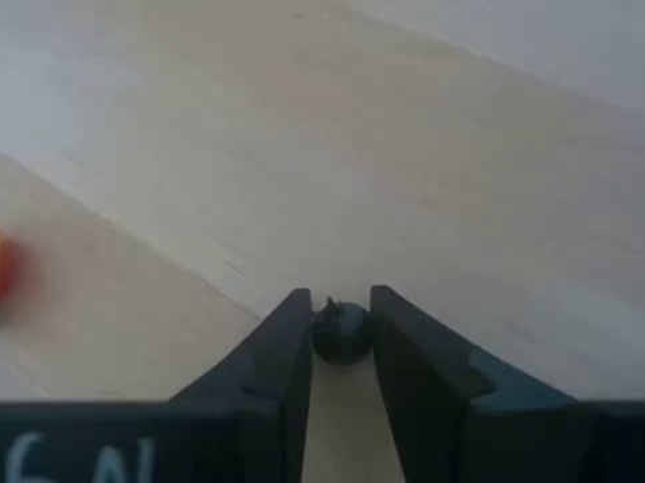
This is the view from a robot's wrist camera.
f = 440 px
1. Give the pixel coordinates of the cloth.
I don't see the cloth anywhere in the frame.
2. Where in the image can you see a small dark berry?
(340,333)
